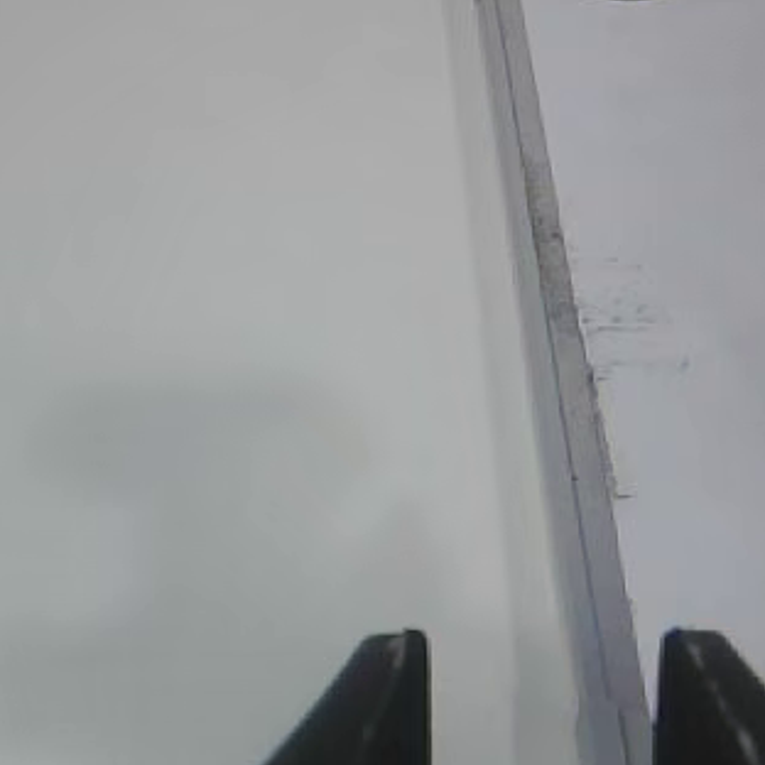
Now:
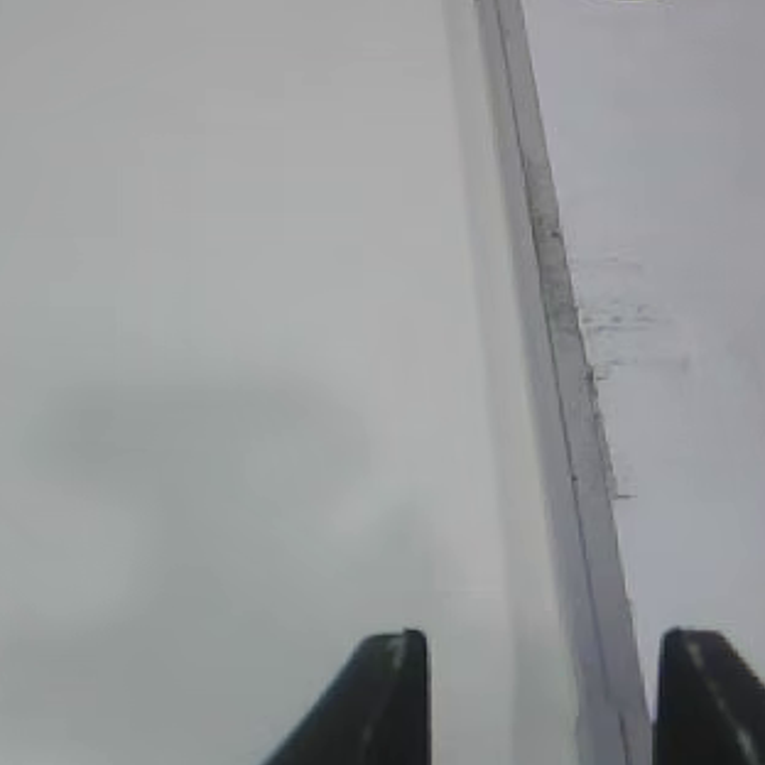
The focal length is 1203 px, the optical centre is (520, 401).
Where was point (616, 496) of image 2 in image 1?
[616, 496]
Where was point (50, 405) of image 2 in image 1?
[51, 405]
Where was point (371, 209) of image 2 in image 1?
[372, 210]
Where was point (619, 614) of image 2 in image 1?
[619, 613]
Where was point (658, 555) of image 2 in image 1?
[658, 554]
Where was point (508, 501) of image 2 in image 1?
[509, 500]
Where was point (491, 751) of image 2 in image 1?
[492, 750]
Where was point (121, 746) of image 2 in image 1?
[123, 745]
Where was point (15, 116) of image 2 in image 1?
[17, 117]
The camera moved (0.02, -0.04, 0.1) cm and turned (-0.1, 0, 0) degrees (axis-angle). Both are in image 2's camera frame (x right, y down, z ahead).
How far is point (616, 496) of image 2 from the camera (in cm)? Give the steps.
Match in image 1: (616, 496)
Lens distortion: small
Without the rotation = (616, 496) rotated by (0.1, 0, 0) degrees = (616, 494)
Shift in y = 494 - 496 = -2 px, too small to triangulate
Depth: about 36.6 cm
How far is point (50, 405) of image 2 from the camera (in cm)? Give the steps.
Match in image 1: (51, 405)
Lens distortion: small
Without the rotation = (51, 405) rotated by (0.1, 0, 0) degrees = (51, 403)
Shift in y = 403 - 405 = -2 px, too small to triangulate
Depth: about 39.7 cm
